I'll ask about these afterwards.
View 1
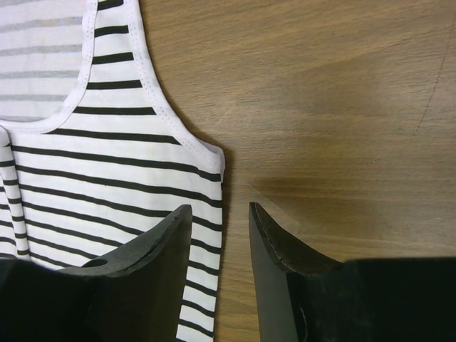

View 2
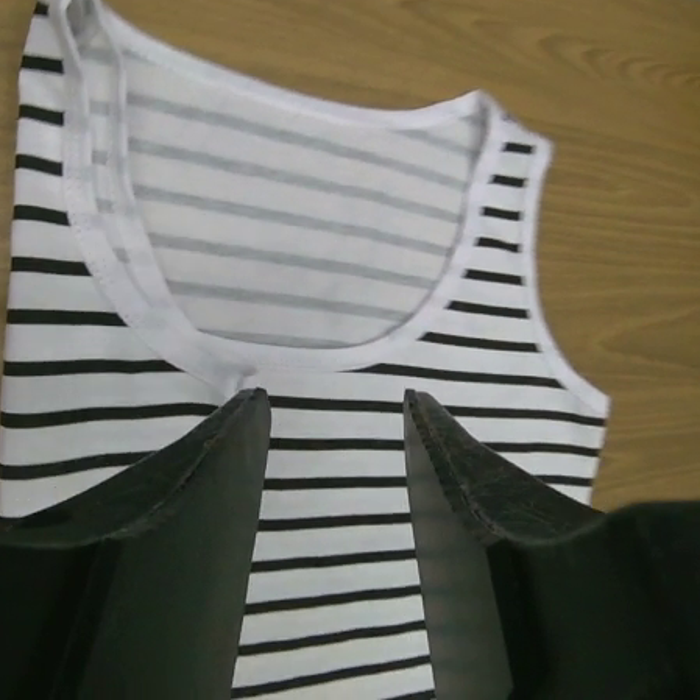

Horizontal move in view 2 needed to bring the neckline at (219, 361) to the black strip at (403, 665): right.
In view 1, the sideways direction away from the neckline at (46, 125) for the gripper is right.
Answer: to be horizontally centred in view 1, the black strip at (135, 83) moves right.
